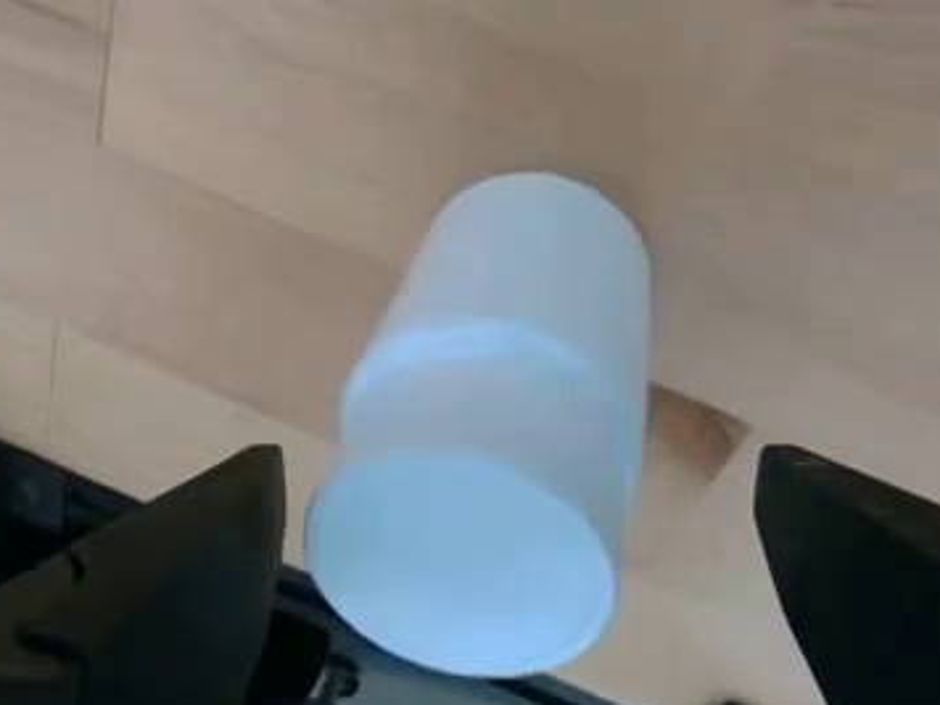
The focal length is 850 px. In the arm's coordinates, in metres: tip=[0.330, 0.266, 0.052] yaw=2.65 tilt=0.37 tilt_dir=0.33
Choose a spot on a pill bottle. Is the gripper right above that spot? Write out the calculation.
Pill bottle: at (479, 439)
Going straight down, the gripper lands at: (516, 475)
Error right in the image ≈ -0.003 m
Error up in the image ≈ 0.018 m
Image right, in the arm's axes = (cos(yaw), sin(yaw)) = (cos(2.65), sin(2.65)) = (-0.882, 0.472)
Image up, in the arm's axes = (-sin(yaw), cos(yaw)) = (-0.472, -0.882)
Move = error right · image right + error up · image up = -0.003 · (-0.882, 0.472) + 0.018 · (-0.472, -0.882) = (-0.006, -0.017) m
Target = tip + move = (0.330, 0.266) + (-0.006, -0.017) = (0.324, 0.249) m
Length of the move = √((-0.006)² + (-0.017)²) = 0.018 m
Lined up (within 0.02 m)? 0.018 < 0.02, so yes
